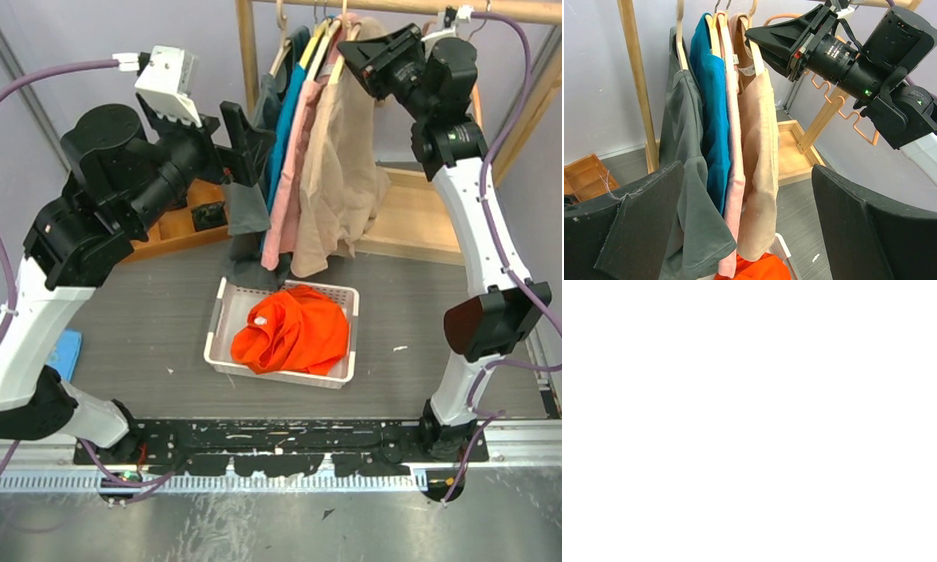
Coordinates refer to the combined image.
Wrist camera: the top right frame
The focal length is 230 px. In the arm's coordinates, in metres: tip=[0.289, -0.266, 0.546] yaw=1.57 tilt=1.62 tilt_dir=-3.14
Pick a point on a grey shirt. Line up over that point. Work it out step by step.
Grey shirt: pixel (683, 151)
Where the gripper would land: (717, 255)
Offset right in the picture: about -0.055 m
Offset up in the picture: about 0.072 m
Picture right, in the arm's axes = (cos(yaw), sin(yaw)) = (cos(1.57), sin(1.57)) = (0.001, 1.000)
Picture up, in the arm's axes = (-sin(yaw), cos(yaw)) = (-1.000, 0.001)
Move = offset right * picture right + offset up * picture up = -0.055 * (0.001, 1.000) + 0.072 * (-1.000, 0.001) = (-0.072, -0.055) m
Goal = tip + move = (0.289, -0.266) + (-0.072, -0.055) = (0.217, -0.321) m
Length of the move = sqrt((-0.072)^2 + (-0.055)^2) = 0.091 m
Lined up before moving (within 0.02 m)? 0.091 >= 0.02, so no
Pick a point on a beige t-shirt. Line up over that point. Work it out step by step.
Beige t-shirt: pixel (759, 146)
Where the gripper would land: (717, 255)
Offset right in the picture: about 0.036 m
Offset up in the picture: about 0.109 m
Picture right, in the arm's axes = (cos(yaw), sin(yaw)) = (cos(1.57), sin(1.57)) = (0.001, 1.000)
Picture up, in the arm's axes = (-sin(yaw), cos(yaw)) = (-1.000, 0.001)
Move = offset right * picture right + offset up * picture up = 0.036 * (0.001, 1.000) + 0.109 * (-1.000, 0.001) = (-0.109, 0.036) m
Goal = tip + move = (0.289, -0.266) + (-0.109, 0.036) = (0.180, -0.230) m
Length of the move = sqrt((-0.109)^2 + 0.036^2) = 0.115 m
Lined up before moving (within 0.02 m)? 0.115 >= 0.02, so no
